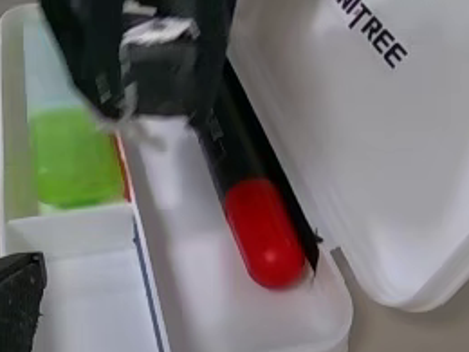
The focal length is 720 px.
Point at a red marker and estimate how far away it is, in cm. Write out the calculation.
Location: (262, 231)
Edges: (222, 198), (269, 179)
Size in pixels = sqrt((269 - 222)**2 + (198 - 179)**2) = 51 px
Physical size ~ 1.6 cm
Depth = focal length * physical size / size in pixels = 720 * 1.6 / 51 = 22.6 cm
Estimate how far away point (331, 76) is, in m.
0.235
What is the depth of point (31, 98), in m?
0.252
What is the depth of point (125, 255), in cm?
22.0
